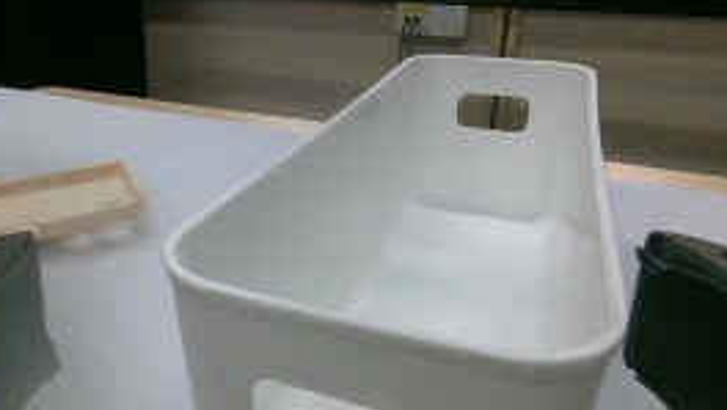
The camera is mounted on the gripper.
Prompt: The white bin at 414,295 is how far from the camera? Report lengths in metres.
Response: 0.295 m.

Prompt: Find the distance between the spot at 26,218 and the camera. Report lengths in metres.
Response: It's roughly 0.335 m from the lens.

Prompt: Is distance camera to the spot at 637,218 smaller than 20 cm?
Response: no

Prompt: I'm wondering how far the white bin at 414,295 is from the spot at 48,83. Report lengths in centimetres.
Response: Estimated: 156.2 cm.

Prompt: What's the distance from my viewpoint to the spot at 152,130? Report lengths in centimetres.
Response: Maybe 51.1 cm.

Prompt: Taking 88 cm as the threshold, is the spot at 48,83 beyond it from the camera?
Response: yes

